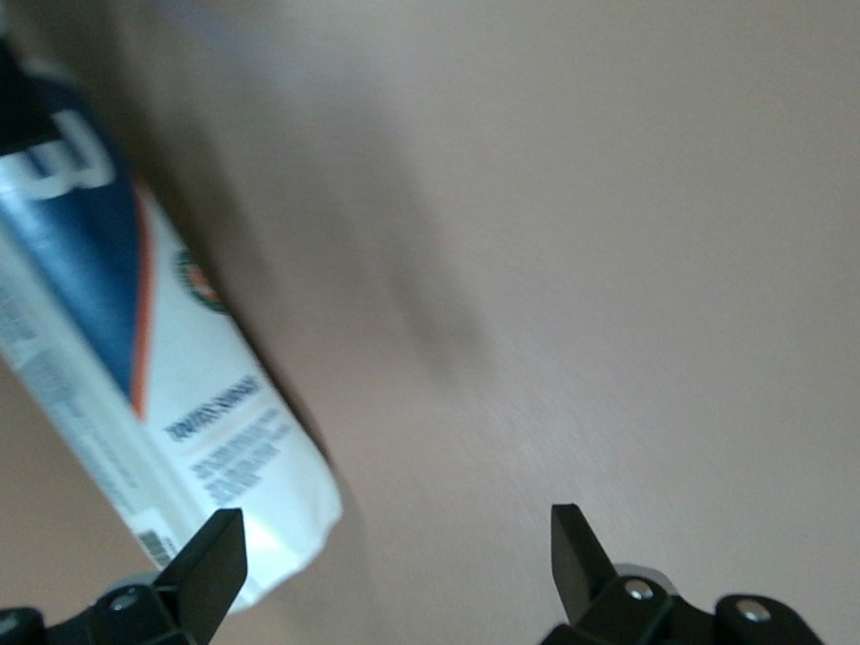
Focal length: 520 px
Q1. For alignment with the can at (149, 364), what lateral step should the arm take? Use cm. No need to be exact.
A1. 10 left

